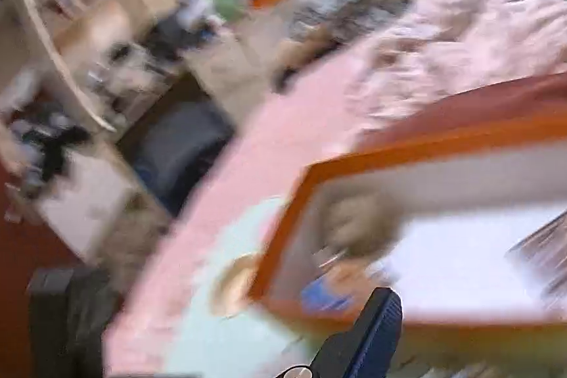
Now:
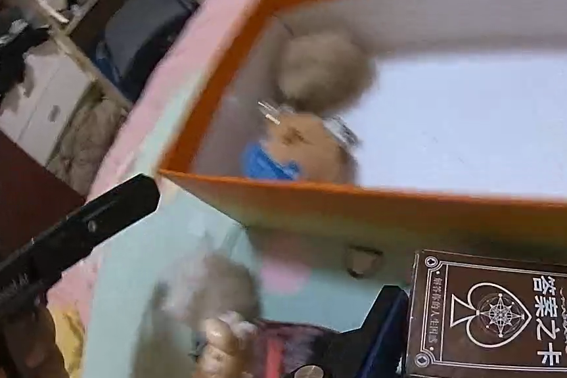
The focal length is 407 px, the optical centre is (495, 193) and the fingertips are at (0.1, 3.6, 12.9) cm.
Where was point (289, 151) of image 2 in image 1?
[342, 288]
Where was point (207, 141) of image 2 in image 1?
[276, 277]
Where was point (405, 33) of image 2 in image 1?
[425, 197]
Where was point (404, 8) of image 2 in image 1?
[424, 179]
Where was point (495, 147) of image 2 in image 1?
[492, 281]
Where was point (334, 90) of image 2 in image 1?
[373, 240]
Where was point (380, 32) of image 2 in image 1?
[407, 196]
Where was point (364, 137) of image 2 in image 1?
[399, 277]
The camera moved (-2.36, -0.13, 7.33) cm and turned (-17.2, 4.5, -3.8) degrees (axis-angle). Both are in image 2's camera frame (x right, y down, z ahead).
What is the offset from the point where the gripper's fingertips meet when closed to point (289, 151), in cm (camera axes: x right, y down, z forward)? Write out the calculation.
In image 1: (342, 288)
Lens distortion: too large to triangulate
Estimated depth ≈ 17.4 cm
Right of the camera ≈ -9.7 cm
Down from the camera ≈ -2.0 cm
Offset = (right, down, depth) − fingertips = (-9.7, -2.0, 17.4) − (0.1, 3.6, 12.9) = (-9.8, -5.6, 4.5) cm
Is that point where the fingertips would close? no
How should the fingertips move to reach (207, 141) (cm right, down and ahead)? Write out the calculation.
In image 1: (276, 277)
Lens distortion: too large to triangulate
Estimated depth ≈ 17.0 cm
Right of the camera ≈ -14.9 cm
Down from the camera ≈ -2.7 cm
Offset = (right, down, depth) − fingertips = (-14.9, -2.7, 17.0) − (0.1, 3.6, 12.9) = (-15.0, -6.3, 4.1) cm
Is that point where the fingertips would close? no
